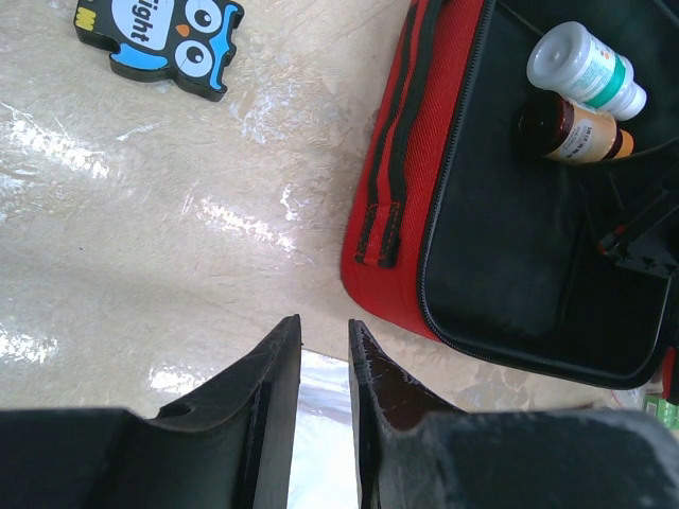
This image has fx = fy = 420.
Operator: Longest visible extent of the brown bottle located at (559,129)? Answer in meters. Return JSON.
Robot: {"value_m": 0.090}
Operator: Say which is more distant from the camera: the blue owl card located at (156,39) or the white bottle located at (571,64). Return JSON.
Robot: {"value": "white bottle"}
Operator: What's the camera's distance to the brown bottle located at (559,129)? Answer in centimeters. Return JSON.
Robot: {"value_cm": 28.0}
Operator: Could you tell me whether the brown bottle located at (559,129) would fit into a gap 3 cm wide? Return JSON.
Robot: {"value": false}
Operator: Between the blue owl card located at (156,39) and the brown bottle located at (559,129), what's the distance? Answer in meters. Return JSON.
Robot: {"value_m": 0.252}
